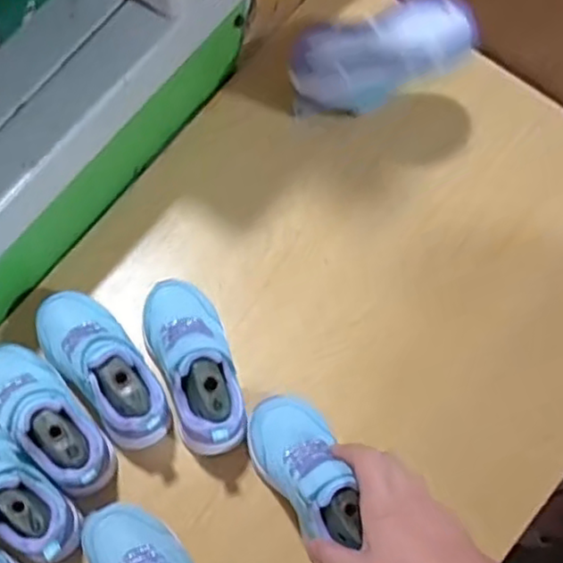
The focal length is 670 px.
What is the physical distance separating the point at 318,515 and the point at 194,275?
256 millimetres

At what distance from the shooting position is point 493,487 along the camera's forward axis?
0.619 m

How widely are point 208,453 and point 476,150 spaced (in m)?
0.385

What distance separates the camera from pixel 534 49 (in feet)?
2.435

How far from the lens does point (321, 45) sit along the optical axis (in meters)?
0.640

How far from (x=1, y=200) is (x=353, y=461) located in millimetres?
332

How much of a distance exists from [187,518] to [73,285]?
0.794ft

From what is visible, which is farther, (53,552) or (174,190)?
(174,190)

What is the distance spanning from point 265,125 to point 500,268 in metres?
0.265

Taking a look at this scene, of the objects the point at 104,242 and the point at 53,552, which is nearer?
the point at 53,552

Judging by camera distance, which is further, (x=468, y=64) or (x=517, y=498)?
(x=468, y=64)

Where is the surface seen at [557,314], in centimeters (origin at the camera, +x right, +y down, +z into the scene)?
(25.4, 3.9, 69.6)

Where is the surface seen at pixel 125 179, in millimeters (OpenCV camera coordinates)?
(-153, -94, 658)

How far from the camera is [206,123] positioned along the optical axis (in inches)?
27.11

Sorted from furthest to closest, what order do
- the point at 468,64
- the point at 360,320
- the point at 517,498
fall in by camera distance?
the point at 468,64 > the point at 360,320 > the point at 517,498

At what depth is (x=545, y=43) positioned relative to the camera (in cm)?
73.1

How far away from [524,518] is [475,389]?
13.2cm

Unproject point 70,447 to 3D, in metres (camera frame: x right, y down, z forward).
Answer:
(-0.161, 0.126, 0.482)

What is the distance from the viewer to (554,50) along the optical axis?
0.730 metres

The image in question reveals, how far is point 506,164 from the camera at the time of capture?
709 mm

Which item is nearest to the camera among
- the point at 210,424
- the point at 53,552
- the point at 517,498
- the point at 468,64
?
the point at 53,552

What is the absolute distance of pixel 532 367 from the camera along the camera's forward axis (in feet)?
2.230

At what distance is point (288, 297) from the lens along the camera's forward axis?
2.128ft
